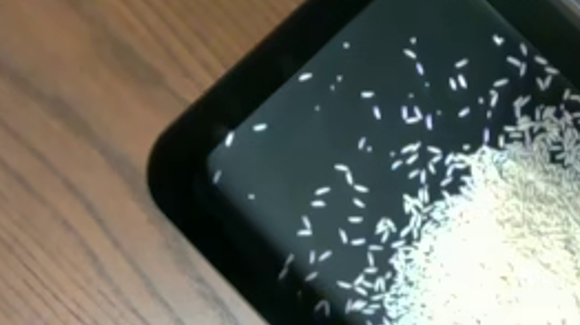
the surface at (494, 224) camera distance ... 13.0 inches
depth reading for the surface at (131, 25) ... 14.6 inches
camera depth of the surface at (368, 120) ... 13.6 inches
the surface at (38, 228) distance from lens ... 14.4 inches
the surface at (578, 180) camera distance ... 12.9 inches
